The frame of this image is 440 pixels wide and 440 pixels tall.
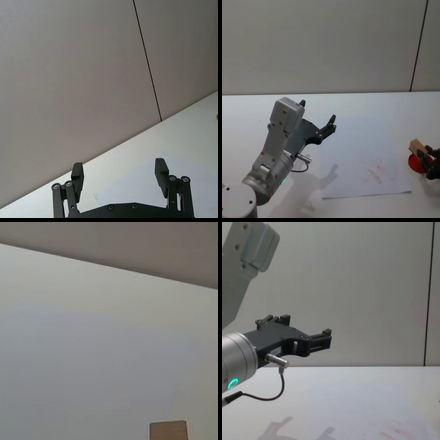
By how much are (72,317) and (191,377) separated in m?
0.149

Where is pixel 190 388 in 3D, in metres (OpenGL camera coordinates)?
(0.068, -0.047, -0.327)

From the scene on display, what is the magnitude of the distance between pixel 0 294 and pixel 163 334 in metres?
0.193

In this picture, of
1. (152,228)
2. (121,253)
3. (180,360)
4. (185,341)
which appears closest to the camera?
(180,360)

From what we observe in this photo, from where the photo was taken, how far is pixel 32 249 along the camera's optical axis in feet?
1.956

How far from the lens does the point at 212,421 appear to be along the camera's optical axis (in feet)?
0.959

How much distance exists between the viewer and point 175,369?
34.8cm

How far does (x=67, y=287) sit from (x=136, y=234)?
0.108 m

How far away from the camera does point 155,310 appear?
0.439 metres

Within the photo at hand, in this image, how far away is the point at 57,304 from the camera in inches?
17.83

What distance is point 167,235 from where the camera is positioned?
0.488 m

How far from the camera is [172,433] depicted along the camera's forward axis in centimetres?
17.5

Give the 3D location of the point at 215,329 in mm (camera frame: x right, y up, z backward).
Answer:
(109, 2, -406)

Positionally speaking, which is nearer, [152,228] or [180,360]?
[180,360]

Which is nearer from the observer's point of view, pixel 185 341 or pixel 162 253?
pixel 185 341

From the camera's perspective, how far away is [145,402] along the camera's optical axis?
313 mm

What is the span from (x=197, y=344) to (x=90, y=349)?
10.1cm

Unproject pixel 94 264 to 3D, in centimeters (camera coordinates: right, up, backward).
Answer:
(-1.7, 8.6, -54.6)

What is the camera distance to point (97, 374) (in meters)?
0.344

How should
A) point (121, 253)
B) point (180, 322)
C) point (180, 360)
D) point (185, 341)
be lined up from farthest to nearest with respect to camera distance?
point (121, 253)
point (180, 322)
point (185, 341)
point (180, 360)

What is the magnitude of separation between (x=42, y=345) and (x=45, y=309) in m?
0.069

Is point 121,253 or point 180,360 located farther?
point 121,253

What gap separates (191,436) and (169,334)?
0.452 feet
